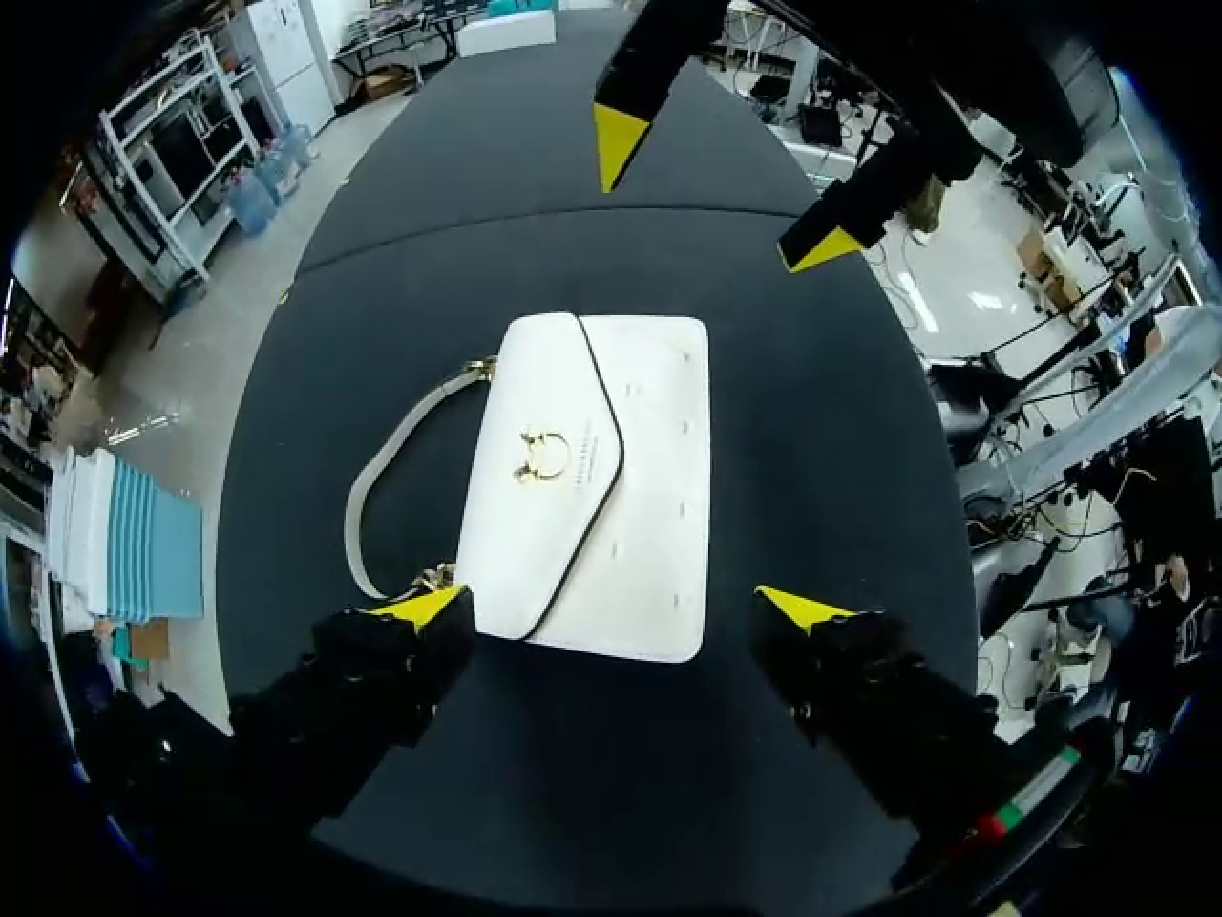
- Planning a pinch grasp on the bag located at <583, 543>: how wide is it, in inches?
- About 5.1 in
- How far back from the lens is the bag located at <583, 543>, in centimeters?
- About 20.1 cm
